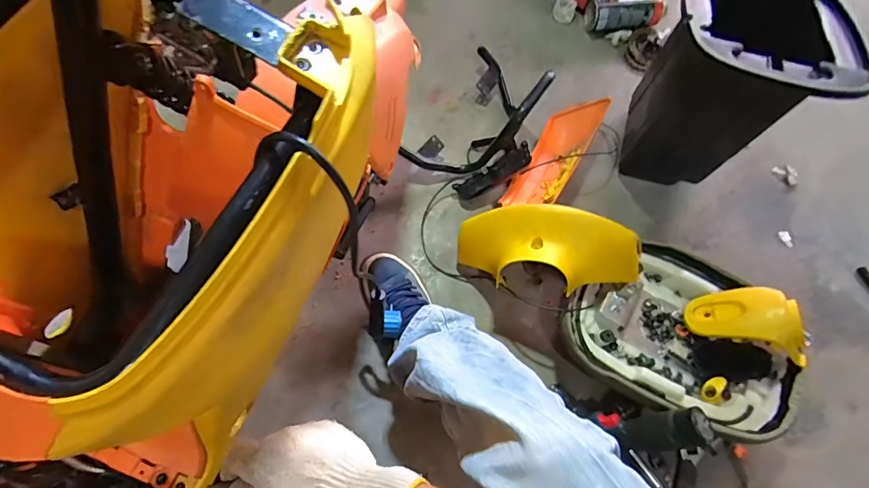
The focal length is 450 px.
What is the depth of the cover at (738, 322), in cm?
73.4
